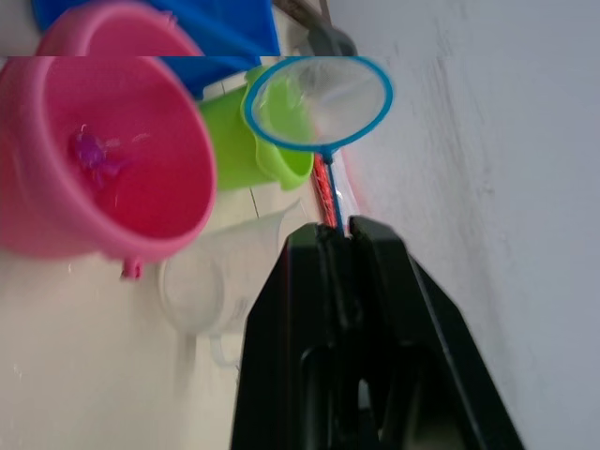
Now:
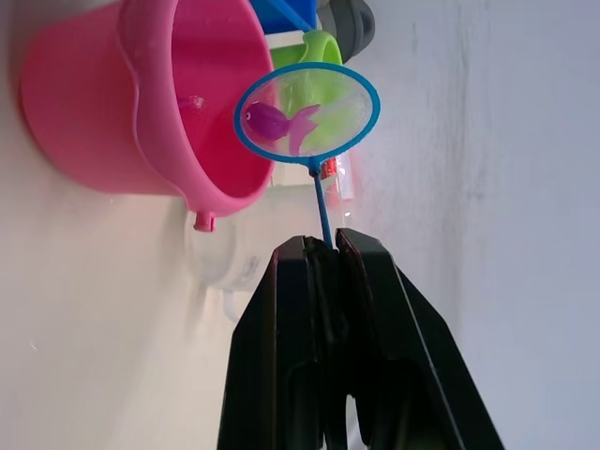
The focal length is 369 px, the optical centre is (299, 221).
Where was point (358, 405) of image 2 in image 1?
on the gripper
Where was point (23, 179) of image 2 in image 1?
out of view
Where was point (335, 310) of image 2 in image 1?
on the gripper
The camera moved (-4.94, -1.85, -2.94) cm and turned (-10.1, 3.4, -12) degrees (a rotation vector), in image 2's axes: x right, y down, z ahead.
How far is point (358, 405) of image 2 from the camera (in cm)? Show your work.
Match in image 1: it moves with the camera, so can't triangulate
Depth ≈ 6.5 cm
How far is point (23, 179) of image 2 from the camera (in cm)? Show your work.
Match in image 1: out of view, so can't triangulate
Depth ≈ 16.0 cm
